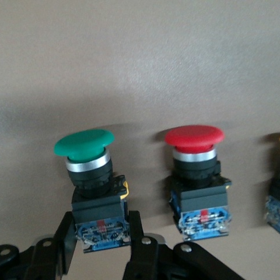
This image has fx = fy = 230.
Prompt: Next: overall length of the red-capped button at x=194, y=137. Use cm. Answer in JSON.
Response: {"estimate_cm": 3.8}

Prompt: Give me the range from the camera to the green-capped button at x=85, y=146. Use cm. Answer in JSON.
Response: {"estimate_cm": 14.2}

